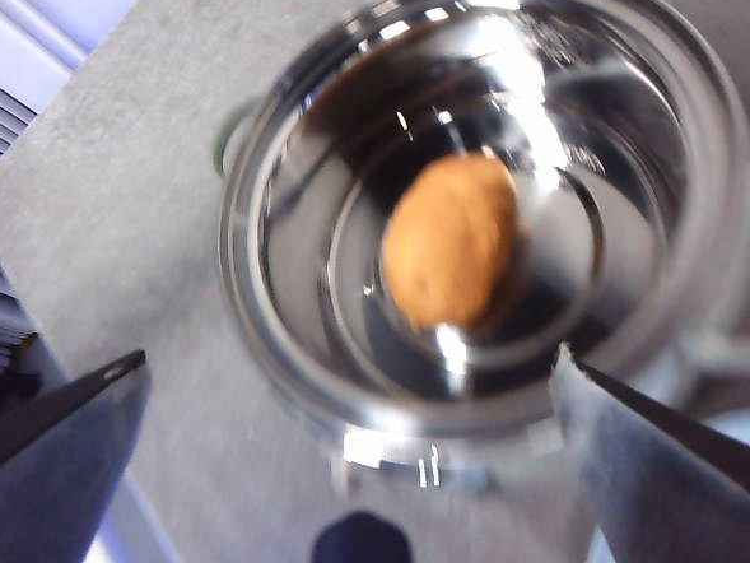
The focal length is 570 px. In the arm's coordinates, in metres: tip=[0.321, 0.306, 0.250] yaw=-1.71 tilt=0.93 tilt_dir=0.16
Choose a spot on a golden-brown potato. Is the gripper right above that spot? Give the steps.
Golden-brown potato: pixel (451, 240)
Spot straight below the gripper: (446, 443)
Offset right in the image ~ 0.005 m
Offset up in the image ~ 0.099 m
Image right, in the arm's axes = (cos(yaw), sin(yaw)) = (cos(-1.71), sin(-1.71)) = (-0.139, -0.990)
Image up, in the arm's axes = (-sin(yaw), cos(yaw)) = (0.990, -0.139)
Move = offset right * image right + offset up * image up = 0.005 * (-0.139, -0.990) + 0.099 * (0.990, -0.139) = (0.097, -0.019) m
Goal = tip + move = (0.321, 0.306) + (0.097, -0.019) = (0.418, 0.287) m
Distance to move = sqrt(0.097**2 + (-0.019)**2) = 0.099 m
Lined up (within 0.02 m)? 0.099 >= 0.02, so no
